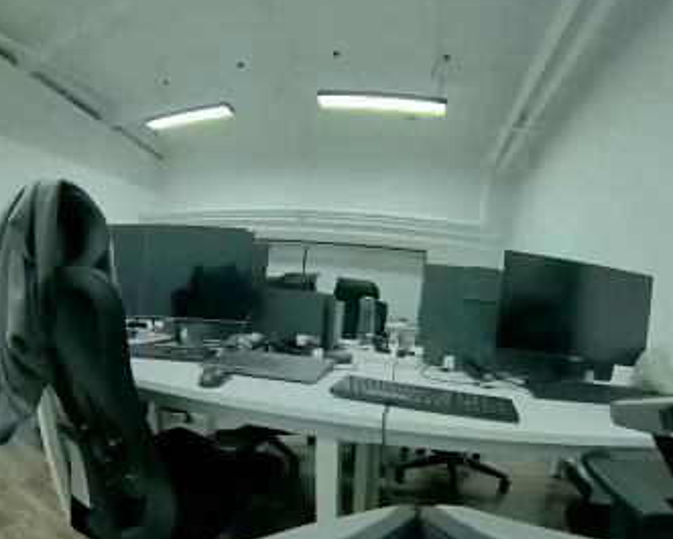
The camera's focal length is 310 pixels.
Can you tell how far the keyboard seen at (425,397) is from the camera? Depth: 0.625m.
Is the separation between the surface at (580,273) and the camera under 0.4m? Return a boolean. false
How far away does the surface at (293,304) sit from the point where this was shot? Approximately 1.242m.
